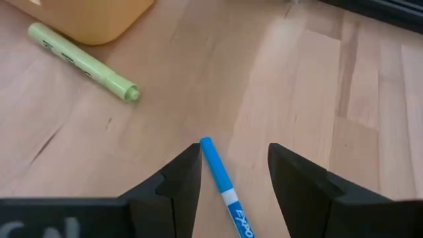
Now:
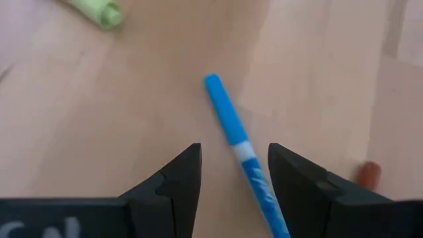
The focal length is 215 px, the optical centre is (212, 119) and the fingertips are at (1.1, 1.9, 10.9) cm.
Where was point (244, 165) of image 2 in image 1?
[230, 208]
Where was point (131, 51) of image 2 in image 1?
[145, 117]
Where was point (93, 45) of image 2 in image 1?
[116, 113]
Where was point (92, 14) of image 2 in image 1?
[118, 93]
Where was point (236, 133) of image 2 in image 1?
[224, 182]
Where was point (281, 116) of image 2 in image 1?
[258, 167]
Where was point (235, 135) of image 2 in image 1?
[223, 184]
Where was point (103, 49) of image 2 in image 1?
[124, 117]
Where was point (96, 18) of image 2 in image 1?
[122, 95]
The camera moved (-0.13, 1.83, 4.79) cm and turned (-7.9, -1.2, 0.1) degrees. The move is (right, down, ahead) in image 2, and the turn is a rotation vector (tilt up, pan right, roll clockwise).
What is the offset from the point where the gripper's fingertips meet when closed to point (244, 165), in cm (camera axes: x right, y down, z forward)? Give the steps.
In image 1: (230, 208)
Lens distortion: small, but the shift is too small to rely on once the turn is undone
Estimated depth ≈ 12.8 cm
Right of the camera = (x − centre x) × depth / focal length = (244 − 212) × 12.8 / 215 = 1.9 cm
Down from the camera = (y − centre y) × depth / focal length = (165 − 119) × 12.8 / 215 = 2.7 cm
Offset = (right, down, depth) − fingertips = (1.9, 2.7, 12.8) − (1.1, 1.9, 10.9) = (0.8, 0.8, 1.9) cm
If I closed now, would that point be between the fingertips? maybe
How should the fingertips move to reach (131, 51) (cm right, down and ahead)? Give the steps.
In image 1: (145, 117)
Lens distortion: small
With the camera's turn undone = (145, 117) rotated by (7.9, 1.2, -0.1) degrees = (149, 87)
Parallax in y = 87 − 51 = 36 px
Pixels from centre = 87 − 119 = -32 px
Depth = (focal length × move down − pixels from centre × move ahead) / parallax = (215 × 1.83 − (-32) × 4.79) / 36 = (393.45 − (-153.28)) / 36 = 546.73 / 36 = 15.2 cm
Right of the camera = (x − centre x) × depth / focal length = (131 − 212) × 15.2 / 215 = -5.7 cm
Down from the camera = (y − centre y) × depth / focal length = (51 − 119) × 15.2 / 215 = -4.8 cm
Offset = (right, down, depth) − fingertips = (-5.7, -4.8, 15.2) − (1.1, 1.9, 10.9) = (-6.8, -6.7, 4.3) cm
If I closed now, would that point be between the fingertips? no
